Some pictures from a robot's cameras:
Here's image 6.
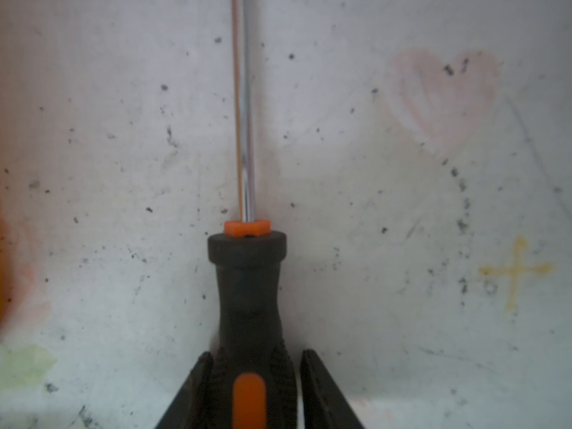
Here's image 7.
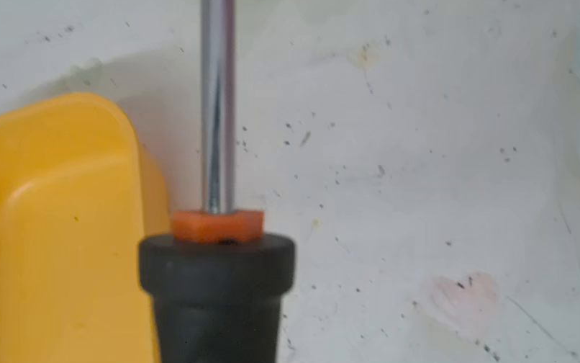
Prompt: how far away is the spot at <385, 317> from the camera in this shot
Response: about 26.7 cm

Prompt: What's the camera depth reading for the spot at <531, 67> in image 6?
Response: about 8.9 cm

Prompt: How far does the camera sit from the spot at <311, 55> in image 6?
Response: about 8.2 cm

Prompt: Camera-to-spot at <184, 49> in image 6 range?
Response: about 7.8 cm

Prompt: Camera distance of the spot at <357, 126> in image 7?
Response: about 29.8 cm

